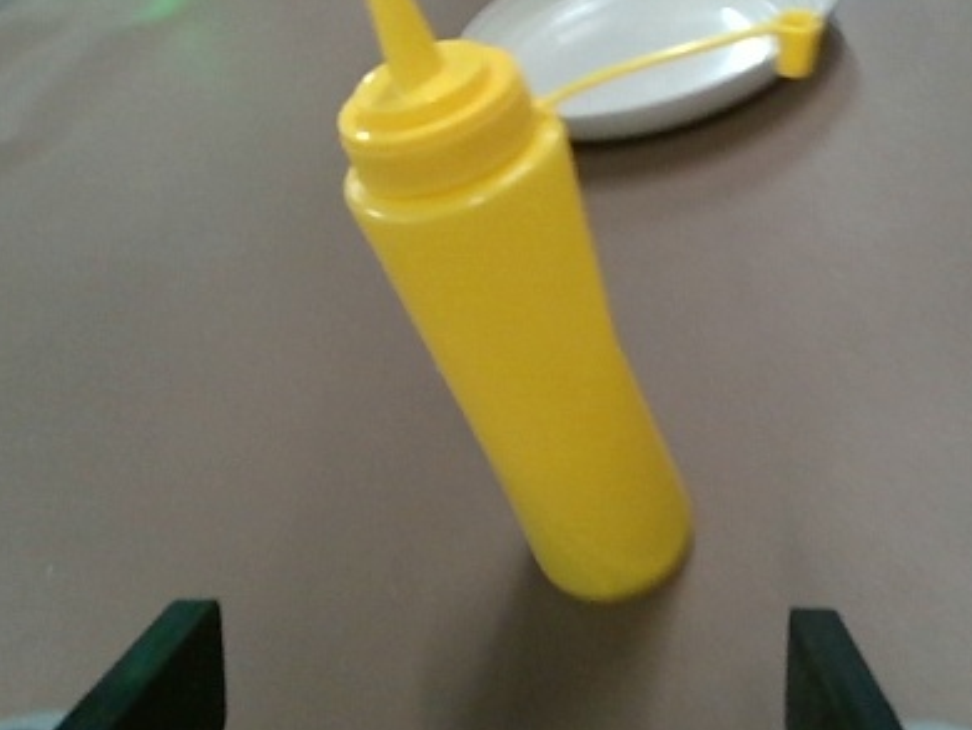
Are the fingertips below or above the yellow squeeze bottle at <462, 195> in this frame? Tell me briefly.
The fingertips appear below the yellow squeeze bottle at <462, 195> in the frame.
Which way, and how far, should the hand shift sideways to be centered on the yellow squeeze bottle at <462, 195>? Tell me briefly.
Close to 0.4 inches left.
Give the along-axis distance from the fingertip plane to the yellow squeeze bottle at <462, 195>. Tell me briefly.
The yellow squeeze bottle at <462, 195>: 1.0 inches.
